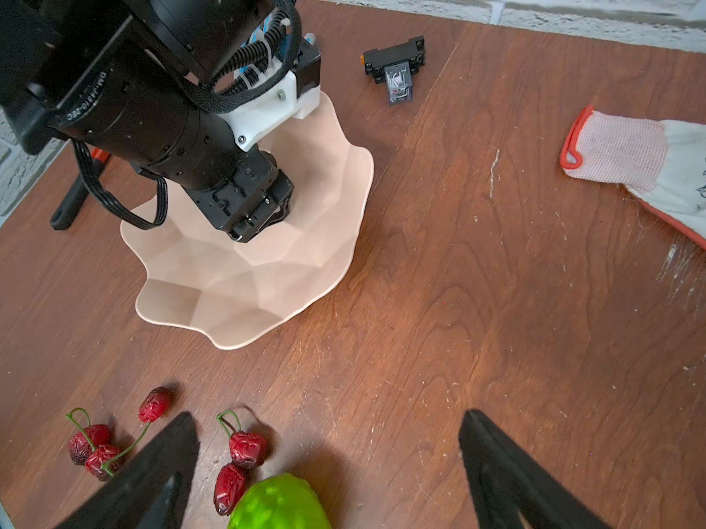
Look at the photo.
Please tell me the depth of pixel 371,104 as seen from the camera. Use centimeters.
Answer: Depth: 36.2 cm.
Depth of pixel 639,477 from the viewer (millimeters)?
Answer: Pixel 639,477 sits about 219 mm away.
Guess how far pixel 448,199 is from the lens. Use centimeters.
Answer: 30.5 cm, roughly.
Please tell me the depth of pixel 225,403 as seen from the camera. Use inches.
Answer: It's 11.0 in away.
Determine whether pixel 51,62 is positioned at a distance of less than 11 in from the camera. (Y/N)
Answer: Y
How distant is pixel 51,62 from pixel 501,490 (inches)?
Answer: 8.5 in or so.
